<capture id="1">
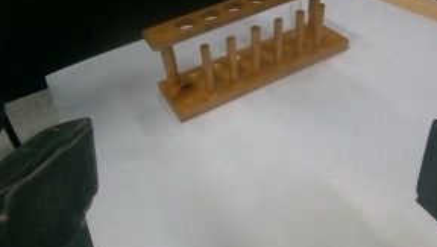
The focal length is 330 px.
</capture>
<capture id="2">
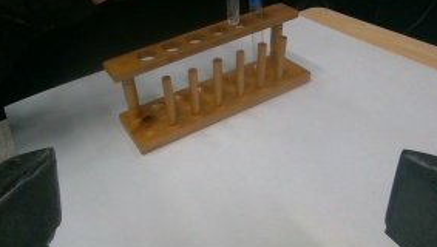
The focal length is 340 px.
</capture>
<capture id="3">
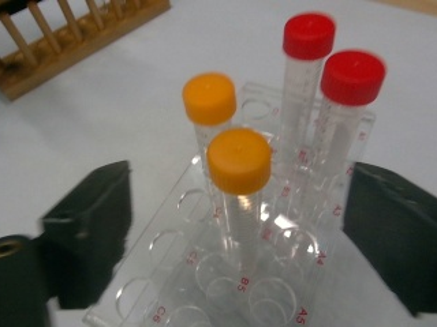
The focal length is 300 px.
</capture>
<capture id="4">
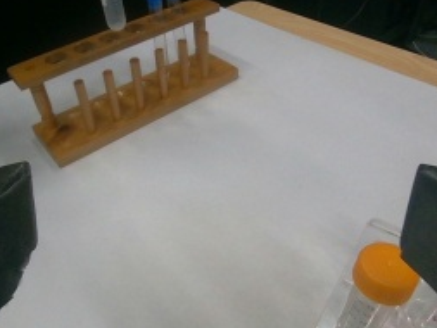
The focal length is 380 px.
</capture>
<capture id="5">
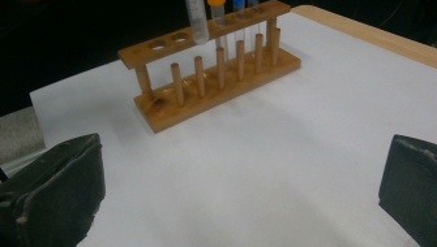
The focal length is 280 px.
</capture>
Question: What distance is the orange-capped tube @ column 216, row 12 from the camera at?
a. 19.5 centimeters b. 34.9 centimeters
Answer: b

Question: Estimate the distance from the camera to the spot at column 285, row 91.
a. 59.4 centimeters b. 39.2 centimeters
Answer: b

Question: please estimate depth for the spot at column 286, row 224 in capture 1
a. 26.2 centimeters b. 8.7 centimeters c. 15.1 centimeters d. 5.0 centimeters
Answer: a

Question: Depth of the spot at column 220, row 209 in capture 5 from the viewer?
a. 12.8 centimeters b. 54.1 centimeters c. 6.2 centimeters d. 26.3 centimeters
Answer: d

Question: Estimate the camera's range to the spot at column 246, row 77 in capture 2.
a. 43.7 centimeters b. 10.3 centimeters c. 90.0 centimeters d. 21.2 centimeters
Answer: a

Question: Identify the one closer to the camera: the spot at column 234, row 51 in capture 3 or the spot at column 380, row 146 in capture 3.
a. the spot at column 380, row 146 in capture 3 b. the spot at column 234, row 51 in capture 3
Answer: a

